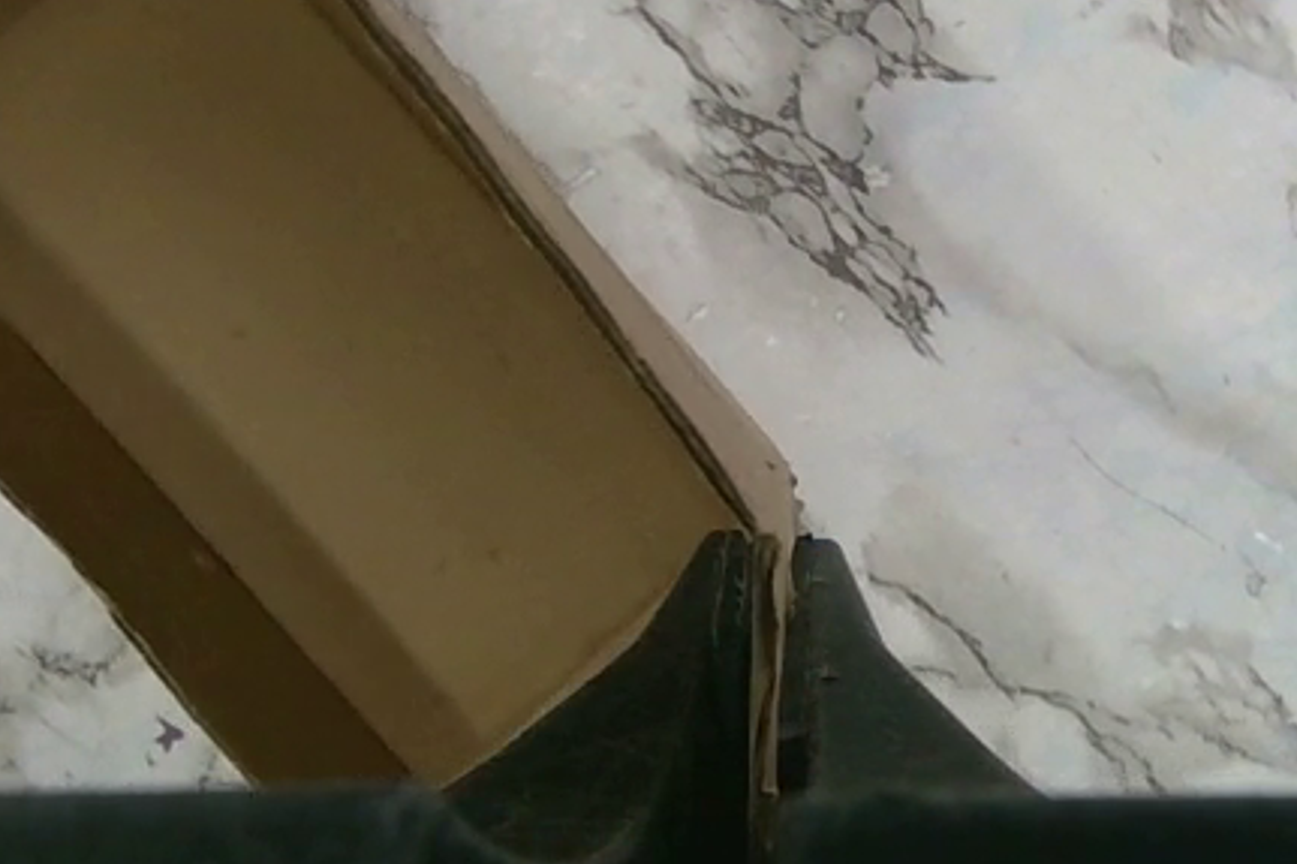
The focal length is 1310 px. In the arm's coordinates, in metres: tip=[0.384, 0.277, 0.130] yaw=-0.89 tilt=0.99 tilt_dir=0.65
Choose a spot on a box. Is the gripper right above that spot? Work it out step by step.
Box: at (55, 88)
Going straight down, the gripper lands at: (785, 554)
Offset right in the picture: about -0.143 m
Offset up in the picture: about 0.093 m
Picture right, in the arm's axes = (cos(yaw), sin(yaw)) = (cos(-0.89), sin(-0.89)) = (0.629, -0.777)
Picture up, in the arm's axes = (-sin(yaw), cos(yaw)) = (0.777, 0.629)
Move = offset right * picture right + offset up * picture up = -0.143 * (0.629, -0.777) + 0.093 * (0.777, 0.629) = (-0.018, 0.170) m
Target = tip + move = (0.384, 0.277) + (-0.018, 0.170) = (0.366, 0.447) m
Length of the move = sqrt((-0.018)^2 + 0.170^2) = 0.171 m
Lined up (within 0.02 m)? 0.171 >= 0.02, so no
